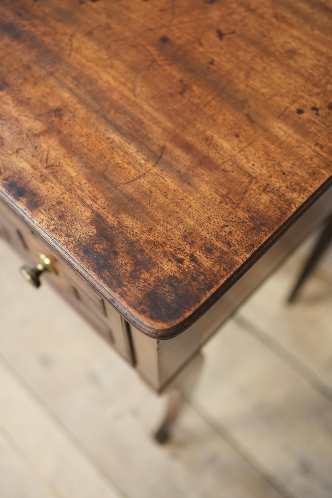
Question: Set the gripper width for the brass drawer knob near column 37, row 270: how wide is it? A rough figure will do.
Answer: 22 millimeters.

